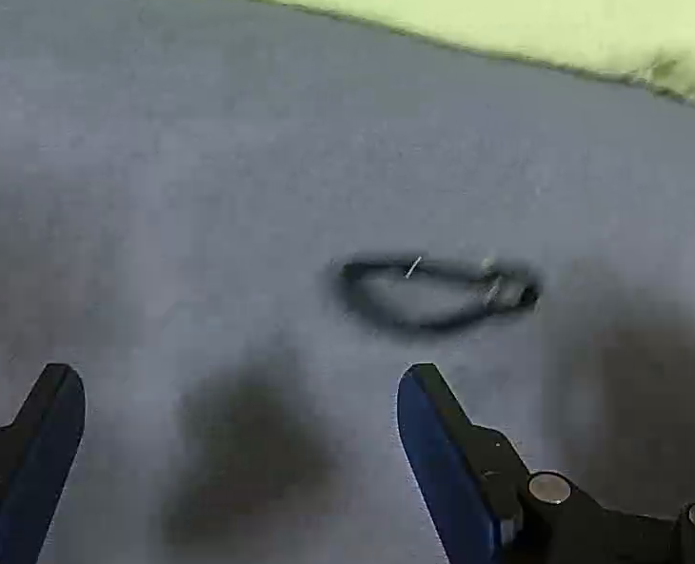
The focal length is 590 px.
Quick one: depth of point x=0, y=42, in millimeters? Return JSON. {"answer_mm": 201}
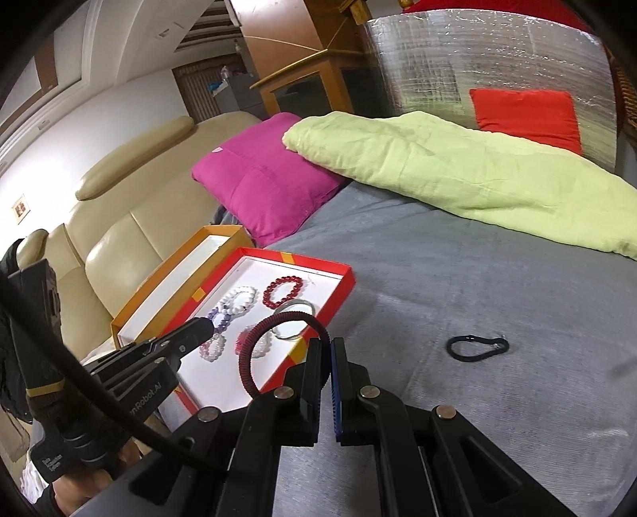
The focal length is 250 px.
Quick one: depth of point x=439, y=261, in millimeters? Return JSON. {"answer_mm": 315}
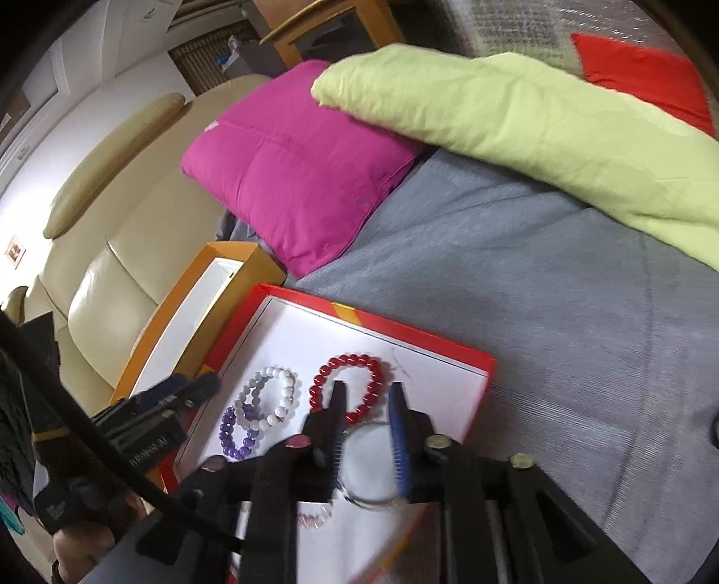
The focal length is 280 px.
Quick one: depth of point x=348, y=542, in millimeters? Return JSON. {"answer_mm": 137}
